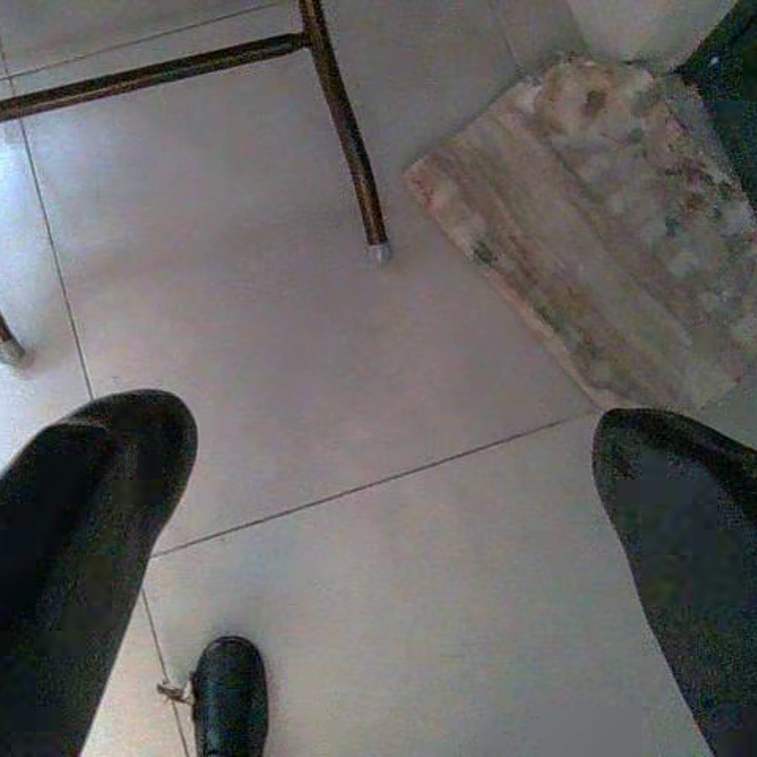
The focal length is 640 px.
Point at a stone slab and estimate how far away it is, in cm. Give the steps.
Pixel: (609, 270)
Endpoints: (511, 88), (740, 380)
Apparent span = √((740 - 511)² + (380 - 88)²) = 371 px
Real span ≈ 40.2 cm
Distance = focal length · real span / apparent span = 640 · 40.2 / 371 = 69.3 cm
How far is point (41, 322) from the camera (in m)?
0.648
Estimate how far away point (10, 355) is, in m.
0.610
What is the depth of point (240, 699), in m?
0.556
